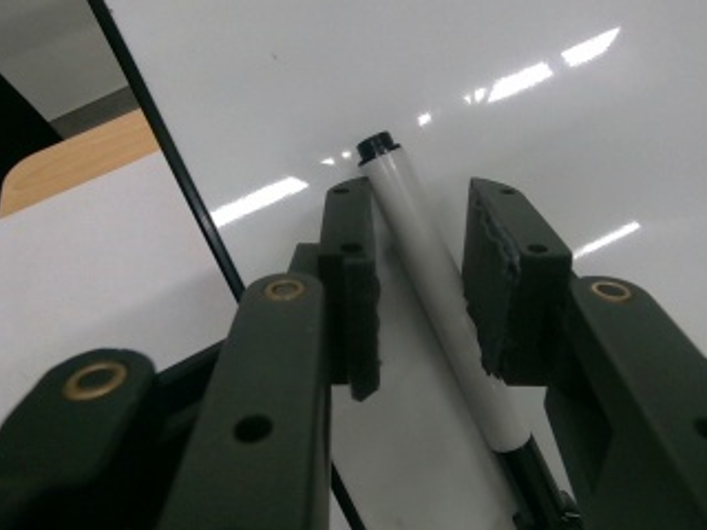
viewer distance to the white marker at pixel <440, 292>: 10 centimetres.
farther from lens, the spot at <314, 230> or the spot at <171, 208>: The spot at <171, 208>.
range offset the spot at <47, 232> behind the spot at <193, 288>: 5 centimetres.
the spot at <109, 188> distance from lens: 31 centimetres.
range to the spot at <127, 135>: 37 centimetres.
the spot at <268, 129> distance from viewpoint: 11 centimetres.
dist the spot at <171, 208> to the white marker at pixel <440, 292>: 23 centimetres.
the spot at <127, 135> to the spot at <268, 129> straight line: 30 centimetres.
